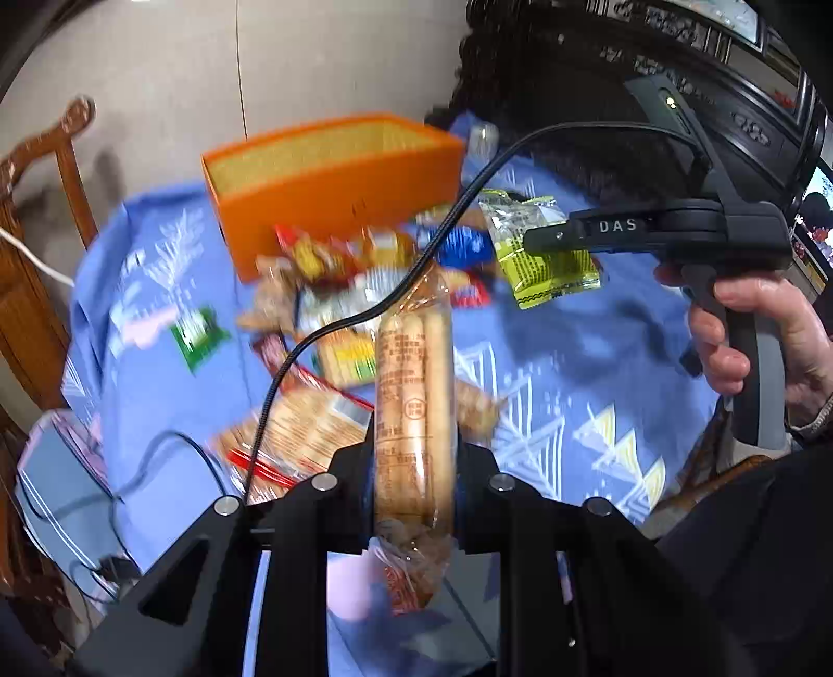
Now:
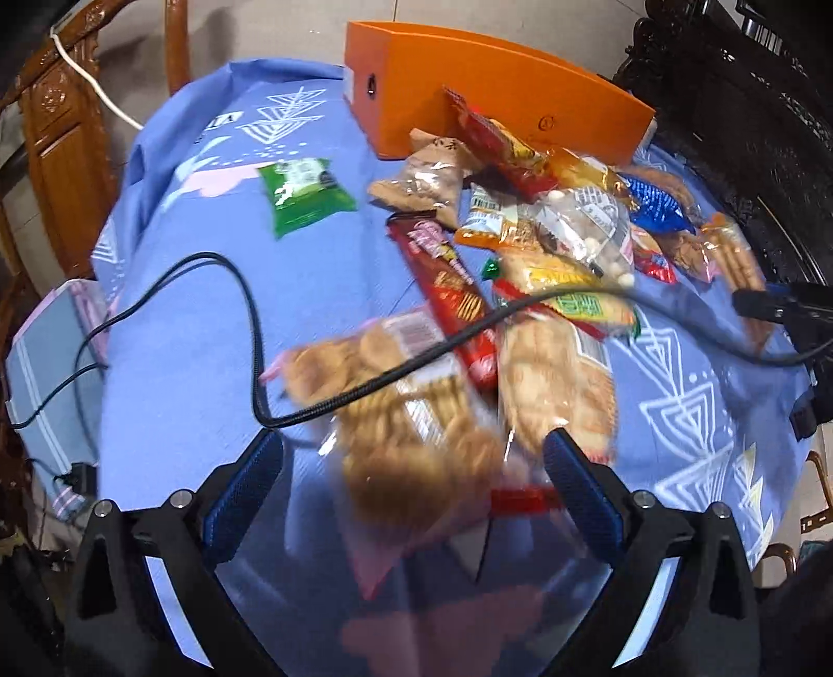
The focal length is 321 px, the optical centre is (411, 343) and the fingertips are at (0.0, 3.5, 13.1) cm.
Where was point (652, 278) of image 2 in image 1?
[464, 309]
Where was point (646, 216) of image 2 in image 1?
[453, 258]
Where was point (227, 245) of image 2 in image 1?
[162, 383]
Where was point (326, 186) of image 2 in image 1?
[210, 334]
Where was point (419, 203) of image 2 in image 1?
[267, 324]
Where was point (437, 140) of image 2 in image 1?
[269, 270]
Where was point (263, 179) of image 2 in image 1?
[172, 332]
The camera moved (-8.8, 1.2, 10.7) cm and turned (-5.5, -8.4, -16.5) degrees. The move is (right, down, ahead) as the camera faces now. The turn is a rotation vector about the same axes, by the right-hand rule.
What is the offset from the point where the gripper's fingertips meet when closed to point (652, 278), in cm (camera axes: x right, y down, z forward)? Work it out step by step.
Same point in image 1: (464, 309)
Lens distortion: too large to triangulate
Estimated depth ≈ 21.3 cm
Right of the camera ≈ 20.5 cm
Down from the camera ≈ -5.6 cm
Offset = (right, down, depth) − fingertips = (20.5, -5.6, 21.3) − (0.0, 3.5, 13.1) = (20.5, -9.1, 8.2) cm
Between the fingers? no
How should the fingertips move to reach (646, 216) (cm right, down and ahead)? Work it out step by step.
Same point in image 1: (453, 258)
Lens distortion: too large to triangulate
Estimated depth ≈ 21.3 cm
Right of the camera ≈ 20.9 cm
Down from the camera ≈ -11.3 cm
Offset = (right, down, depth) − fingertips = (20.9, -11.3, 21.3) − (0.0, 3.5, 13.1) = (20.9, -14.8, 8.2) cm
Between the fingers? no
